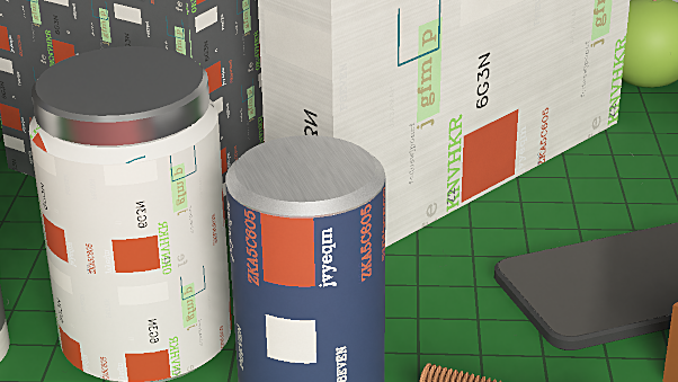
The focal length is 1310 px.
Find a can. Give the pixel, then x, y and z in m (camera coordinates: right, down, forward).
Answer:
[309, 286], at (-0.012, 0.039, 0.530)

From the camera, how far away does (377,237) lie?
0.540 m

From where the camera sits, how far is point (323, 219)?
0.515 meters

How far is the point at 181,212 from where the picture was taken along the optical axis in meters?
0.571

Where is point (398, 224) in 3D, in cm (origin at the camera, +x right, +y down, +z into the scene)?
(3.2, 1.8, 71.6)

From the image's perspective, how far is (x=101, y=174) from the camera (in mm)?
551

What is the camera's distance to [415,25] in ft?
2.190

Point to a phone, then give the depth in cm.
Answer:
(631, 276), 67.4 cm

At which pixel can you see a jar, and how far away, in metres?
(132,212), 0.560 metres

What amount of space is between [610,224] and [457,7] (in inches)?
5.99

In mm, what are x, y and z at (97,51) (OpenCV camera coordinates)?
(-112, -65, 603)

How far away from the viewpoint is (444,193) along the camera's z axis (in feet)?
2.415

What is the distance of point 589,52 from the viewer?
79.1 centimetres

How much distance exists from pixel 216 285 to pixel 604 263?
209 millimetres

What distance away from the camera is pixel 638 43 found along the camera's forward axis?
85.6 cm
